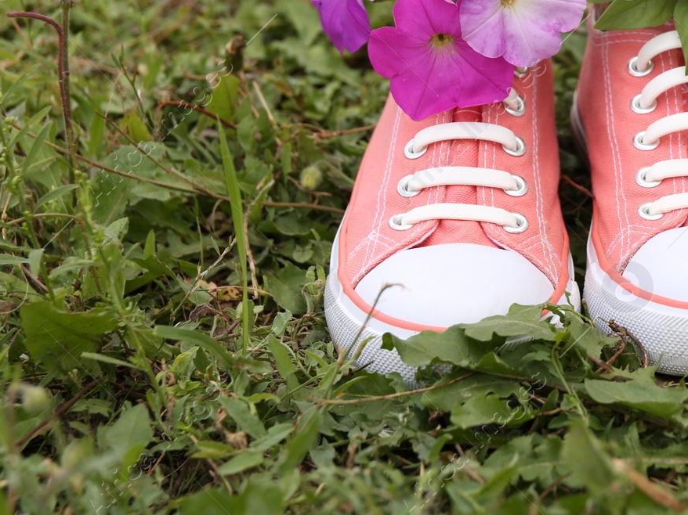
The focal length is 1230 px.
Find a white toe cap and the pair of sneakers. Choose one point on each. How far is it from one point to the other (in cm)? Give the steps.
White toe cap: at (453, 285), depth ≈ 45.8 cm
Pair of sneakers: at (649, 229), depth ≈ 48.3 cm
Difference in the image plane ≈ 7.9 cm
Depth difference = 48.3 - 45.8 = 2.5 cm
Straight-line distance = √(difference in the image plane² + depth difference²) = √(7.9² + 2.5²) = 8.3 cm
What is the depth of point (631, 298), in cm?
46.7
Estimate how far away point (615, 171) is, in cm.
51.0
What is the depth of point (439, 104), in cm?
50.6
